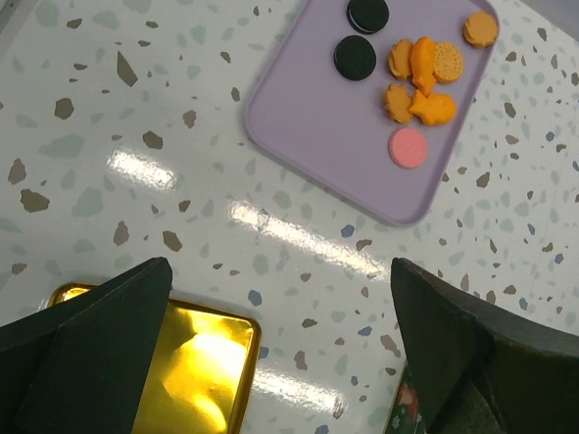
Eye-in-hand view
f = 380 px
If y increases upward from the bottom of the image, is the y of the black cookie @ (366,12) minus the y of the pink cookie @ (408,144) negative or positive? -> positive
Going by the picture, should the pink cookie @ (408,144) be shifted right or left to make it less off-centre? -> left
If the image were rotated by four quarter turns, would the pink cookie @ (408,144) sit on the right or left? -> right
